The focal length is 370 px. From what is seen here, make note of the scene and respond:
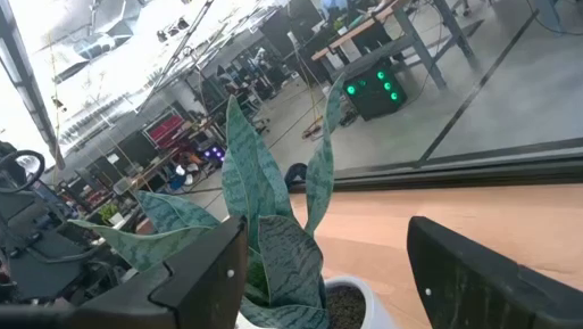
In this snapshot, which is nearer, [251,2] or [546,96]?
[546,96]

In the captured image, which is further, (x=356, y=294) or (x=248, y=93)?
(x=248, y=93)

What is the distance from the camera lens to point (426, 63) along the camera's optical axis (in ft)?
10.59

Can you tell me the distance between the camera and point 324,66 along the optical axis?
399.2 cm

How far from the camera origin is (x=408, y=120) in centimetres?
310.2

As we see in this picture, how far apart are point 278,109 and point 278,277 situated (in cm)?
460.2

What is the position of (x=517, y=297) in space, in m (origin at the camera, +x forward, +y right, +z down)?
(0.061, 0.039, 0.023)

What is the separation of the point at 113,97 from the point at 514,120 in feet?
13.32

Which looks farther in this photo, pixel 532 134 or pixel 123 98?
pixel 123 98

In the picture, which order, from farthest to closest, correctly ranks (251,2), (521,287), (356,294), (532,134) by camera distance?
(251,2)
(532,134)
(356,294)
(521,287)

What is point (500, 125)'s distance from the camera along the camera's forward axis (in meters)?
2.10

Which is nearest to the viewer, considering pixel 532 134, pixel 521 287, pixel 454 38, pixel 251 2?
pixel 521 287

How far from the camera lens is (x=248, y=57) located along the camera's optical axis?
457.0cm

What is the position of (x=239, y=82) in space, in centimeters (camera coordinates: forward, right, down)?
(465.6, -64.8, -101.8)

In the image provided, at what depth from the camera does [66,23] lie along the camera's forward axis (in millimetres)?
3818

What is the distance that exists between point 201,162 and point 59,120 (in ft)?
5.36

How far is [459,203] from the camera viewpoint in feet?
1.27

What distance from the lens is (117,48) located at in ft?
14.07

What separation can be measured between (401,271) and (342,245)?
12.1 cm

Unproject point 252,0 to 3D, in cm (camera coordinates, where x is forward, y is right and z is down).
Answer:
(434.7, -44.6, -190.1)

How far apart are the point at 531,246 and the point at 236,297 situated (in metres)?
0.28

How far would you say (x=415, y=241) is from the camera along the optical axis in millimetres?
101

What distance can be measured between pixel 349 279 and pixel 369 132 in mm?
3299
